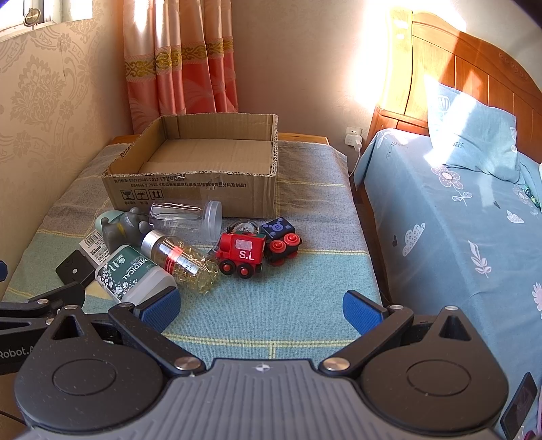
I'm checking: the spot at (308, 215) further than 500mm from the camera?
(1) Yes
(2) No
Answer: 2
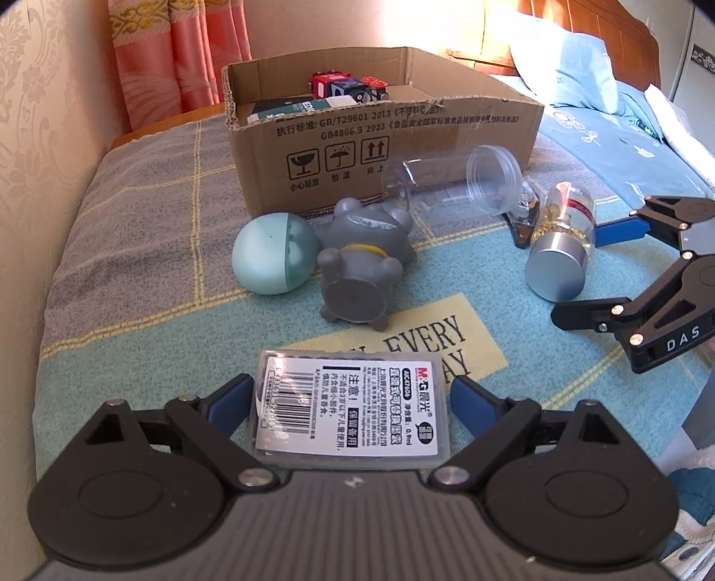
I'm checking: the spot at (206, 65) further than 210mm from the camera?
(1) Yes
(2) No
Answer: 1
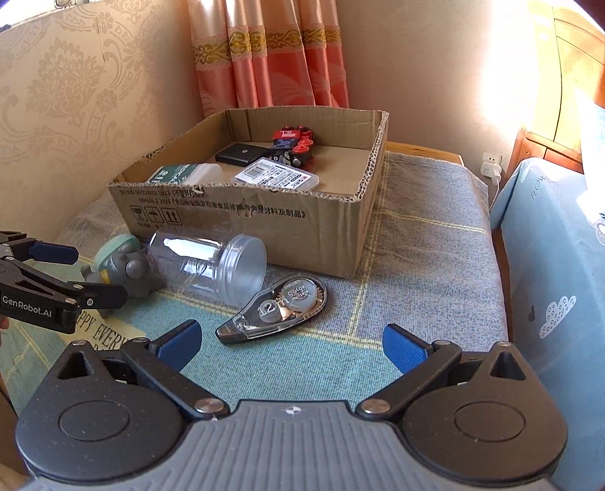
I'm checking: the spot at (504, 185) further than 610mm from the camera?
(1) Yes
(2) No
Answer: 1
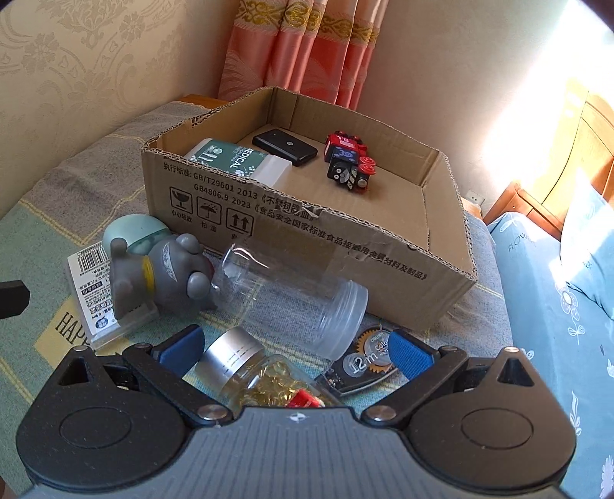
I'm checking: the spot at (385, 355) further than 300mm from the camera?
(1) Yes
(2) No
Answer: 2
